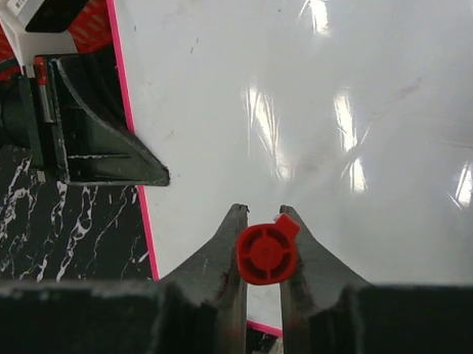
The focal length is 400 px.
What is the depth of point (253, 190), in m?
0.29
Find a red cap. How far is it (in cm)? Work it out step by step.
Pixel: (265, 250)
Edges: (268, 224), (268, 283)
Apparent size = 283 - 224 = 59 px
True size ≈ 1.3 cm
Depth = focal length × true size / apparent size = 400 × 1.3 / 59 = 8.8 cm
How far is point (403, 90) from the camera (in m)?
0.22
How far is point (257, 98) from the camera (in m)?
0.27
